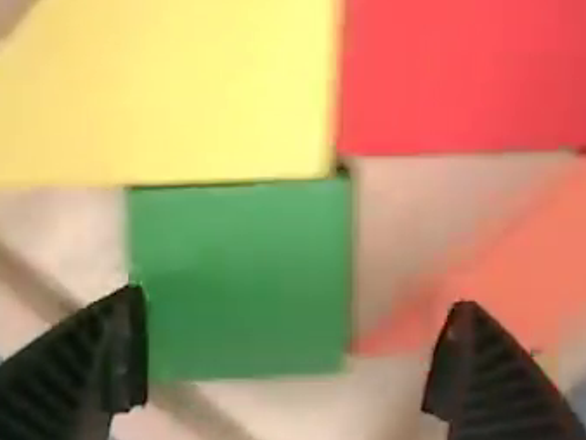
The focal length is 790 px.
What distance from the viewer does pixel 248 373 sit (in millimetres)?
140

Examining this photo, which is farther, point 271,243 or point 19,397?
point 271,243

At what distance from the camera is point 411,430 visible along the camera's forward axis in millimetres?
155

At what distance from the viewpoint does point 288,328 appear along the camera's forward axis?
138 mm

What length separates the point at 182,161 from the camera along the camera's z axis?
0.402ft

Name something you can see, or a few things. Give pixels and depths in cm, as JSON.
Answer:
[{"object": "green square", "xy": [241, 278], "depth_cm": 13.3}, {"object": "yellow triangle", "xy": [165, 35], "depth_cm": 11.5}]

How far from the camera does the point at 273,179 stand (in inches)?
4.99

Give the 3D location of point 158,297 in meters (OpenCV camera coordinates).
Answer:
(-0.023, 0.013, 0.132)

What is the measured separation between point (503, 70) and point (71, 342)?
0.078 metres

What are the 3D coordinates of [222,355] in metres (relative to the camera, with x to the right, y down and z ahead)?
(-0.012, 0.024, 0.138)

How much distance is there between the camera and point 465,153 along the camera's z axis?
13.3 centimetres

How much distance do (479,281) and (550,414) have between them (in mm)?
41

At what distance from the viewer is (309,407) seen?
14.9 centimetres

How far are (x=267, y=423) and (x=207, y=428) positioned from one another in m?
0.011

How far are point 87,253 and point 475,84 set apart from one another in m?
0.069

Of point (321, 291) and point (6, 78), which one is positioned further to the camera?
point (321, 291)

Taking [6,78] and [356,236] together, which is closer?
[6,78]

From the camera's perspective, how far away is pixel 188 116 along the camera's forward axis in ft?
0.394
